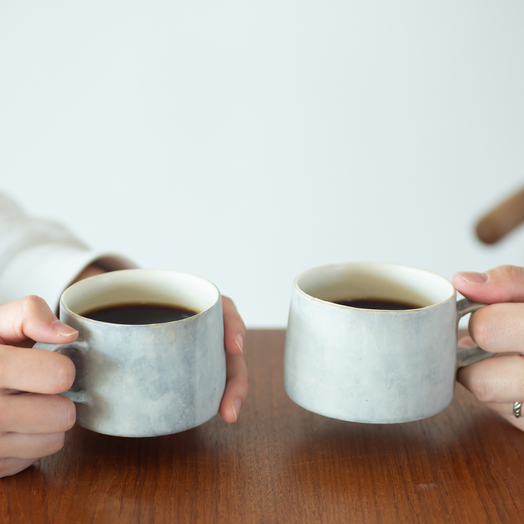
distance camera the mug handle located at (470, 351)
Give it in centimetres.
I'd estimate 48.8 cm.
What gripper opening do I need for the mug handle located at (470, 351)? Give it in centimetres.
Probably around 2.7 cm.
What gripper opening do I need for the ceramic mug located at (374, 343)? Give it in centimetres.
That'd be about 8.1 cm.
